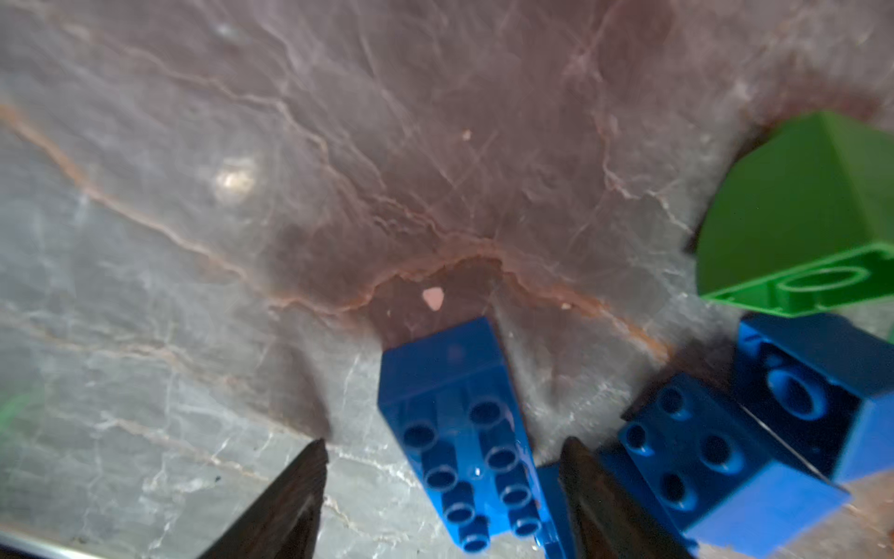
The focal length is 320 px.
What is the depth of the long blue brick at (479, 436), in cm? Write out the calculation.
Real span ≈ 3.0 cm
Edges: (407, 460), (522, 422)
Span in pixels = √((522 - 407)² + (460 - 422)²) = 121 px
Depth = focal length × real span / span in pixels = 320 × 3.0 / 121 = 7.9 cm
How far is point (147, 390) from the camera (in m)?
0.087
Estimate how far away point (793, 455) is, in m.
0.085
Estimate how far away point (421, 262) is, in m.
0.080
